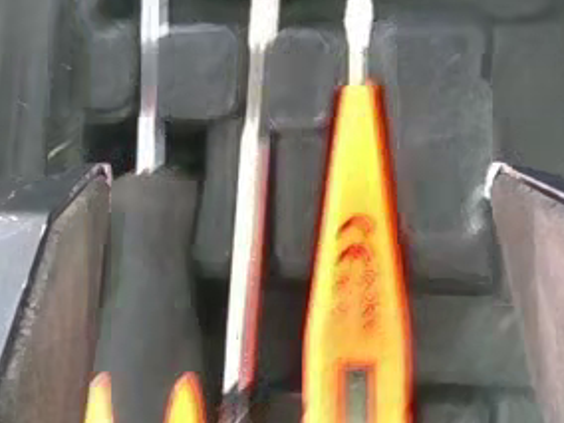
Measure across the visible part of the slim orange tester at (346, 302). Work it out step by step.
Real span ≈ 1.8 cm
Opposite edges: (308, 302), (408, 302)
Apparent span = 408 - 308 = 100 px
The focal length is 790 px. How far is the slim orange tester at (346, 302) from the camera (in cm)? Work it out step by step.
Depth = focal length × real span / apparent span = 790 × 1.8 / 100 = 14.2 cm
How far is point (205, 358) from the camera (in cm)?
15.3
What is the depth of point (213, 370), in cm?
15.4
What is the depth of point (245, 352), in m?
0.15
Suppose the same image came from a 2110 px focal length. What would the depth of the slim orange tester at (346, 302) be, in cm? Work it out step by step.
Depth = focal length × real span / apparent span = 2110 × 1.8 / 100 = 38.0 cm
